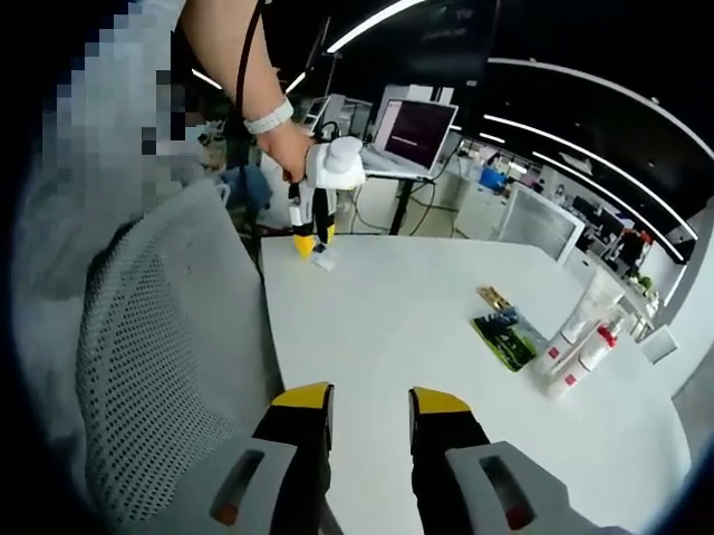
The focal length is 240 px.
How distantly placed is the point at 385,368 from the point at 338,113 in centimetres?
572.3

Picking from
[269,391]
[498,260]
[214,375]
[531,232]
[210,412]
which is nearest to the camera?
[210,412]

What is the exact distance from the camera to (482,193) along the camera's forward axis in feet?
7.944

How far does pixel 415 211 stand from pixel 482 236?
1051mm

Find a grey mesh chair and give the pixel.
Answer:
(167, 368)

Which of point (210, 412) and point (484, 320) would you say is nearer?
point (210, 412)

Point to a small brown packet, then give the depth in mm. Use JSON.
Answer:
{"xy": [494, 298], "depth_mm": 427}

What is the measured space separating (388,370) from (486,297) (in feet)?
0.923

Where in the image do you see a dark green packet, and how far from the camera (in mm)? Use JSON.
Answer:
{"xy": [504, 338], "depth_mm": 330}

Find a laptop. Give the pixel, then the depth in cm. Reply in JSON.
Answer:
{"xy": [415, 135], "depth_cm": 64.0}

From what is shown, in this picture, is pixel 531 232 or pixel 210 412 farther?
pixel 531 232

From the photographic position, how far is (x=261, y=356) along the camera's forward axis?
22.9cm

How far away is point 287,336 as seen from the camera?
25.4 cm

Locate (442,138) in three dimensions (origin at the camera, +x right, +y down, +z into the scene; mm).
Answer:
(200, -398, 565)

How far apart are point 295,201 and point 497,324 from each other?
1.234 feet

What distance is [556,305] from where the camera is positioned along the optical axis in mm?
489

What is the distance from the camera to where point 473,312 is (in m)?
0.374

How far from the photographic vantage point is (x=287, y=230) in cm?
160.3

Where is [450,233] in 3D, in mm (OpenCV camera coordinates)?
(968, -561, 2773)

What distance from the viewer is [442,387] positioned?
0.797 feet

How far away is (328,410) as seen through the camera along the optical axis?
88mm
